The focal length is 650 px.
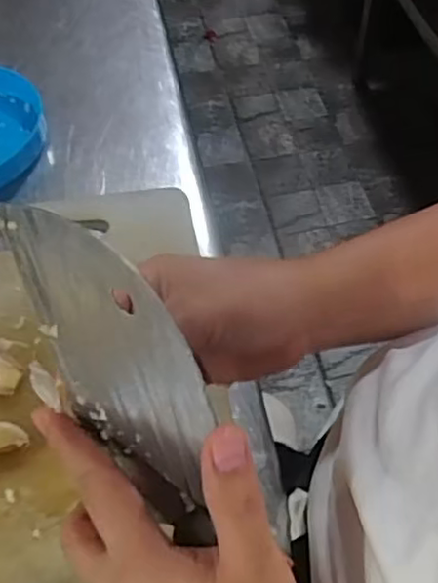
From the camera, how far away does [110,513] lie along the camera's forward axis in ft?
0.851

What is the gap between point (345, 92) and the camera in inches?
80.53

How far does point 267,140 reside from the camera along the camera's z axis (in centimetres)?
189.1

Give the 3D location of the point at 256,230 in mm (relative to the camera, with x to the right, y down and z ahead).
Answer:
(101, -163, 1707)

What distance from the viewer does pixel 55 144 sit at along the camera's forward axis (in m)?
0.560

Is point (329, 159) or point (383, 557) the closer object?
point (383, 557)

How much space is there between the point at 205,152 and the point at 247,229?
29.4 centimetres

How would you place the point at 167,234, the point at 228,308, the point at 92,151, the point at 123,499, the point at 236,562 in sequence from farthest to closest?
the point at 92,151, the point at 167,234, the point at 228,308, the point at 123,499, the point at 236,562

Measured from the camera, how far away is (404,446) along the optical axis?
259mm

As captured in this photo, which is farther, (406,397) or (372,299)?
(372,299)

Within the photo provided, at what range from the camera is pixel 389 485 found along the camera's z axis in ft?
0.852

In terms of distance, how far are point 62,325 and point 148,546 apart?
3.48 inches

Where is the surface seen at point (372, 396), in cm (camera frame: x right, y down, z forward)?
(7.3, 4.9, 30.3)

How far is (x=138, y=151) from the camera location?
56.6cm

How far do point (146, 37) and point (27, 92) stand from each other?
0.145 m

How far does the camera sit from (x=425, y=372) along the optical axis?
255 mm

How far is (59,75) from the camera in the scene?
60.8 centimetres

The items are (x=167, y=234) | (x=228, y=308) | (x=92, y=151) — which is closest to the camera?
(x=228, y=308)

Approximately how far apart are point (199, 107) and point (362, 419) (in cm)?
176.9

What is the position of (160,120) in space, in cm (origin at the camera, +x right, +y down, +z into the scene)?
(-5.1, -15.5, 58.5)

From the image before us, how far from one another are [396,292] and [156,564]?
6.59 inches

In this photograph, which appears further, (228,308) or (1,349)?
(1,349)

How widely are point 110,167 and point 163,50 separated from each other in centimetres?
16.1
